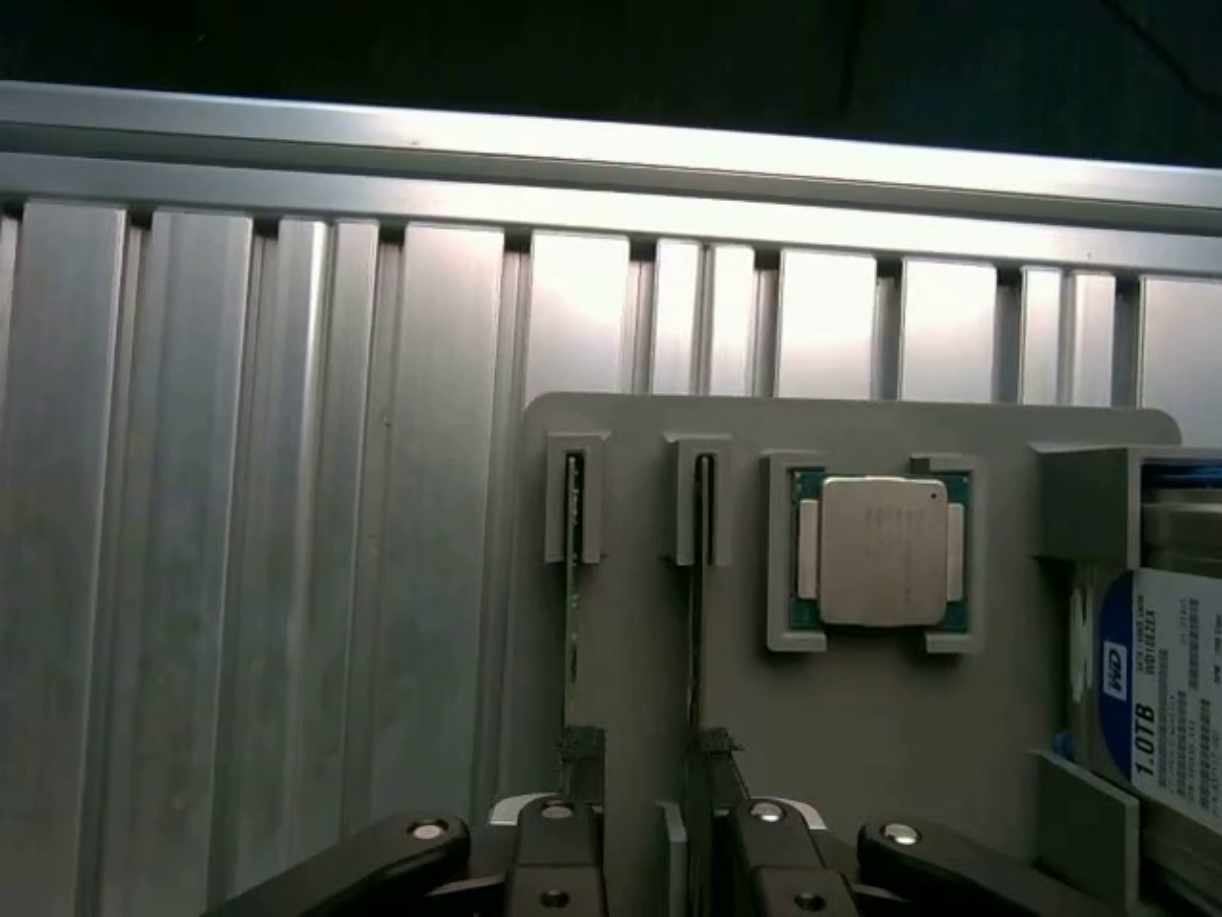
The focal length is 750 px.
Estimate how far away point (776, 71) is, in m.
1.122
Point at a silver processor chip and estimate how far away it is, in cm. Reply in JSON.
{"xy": [884, 524], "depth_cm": 21.7}
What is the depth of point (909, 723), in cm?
23.0
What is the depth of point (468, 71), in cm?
110.4
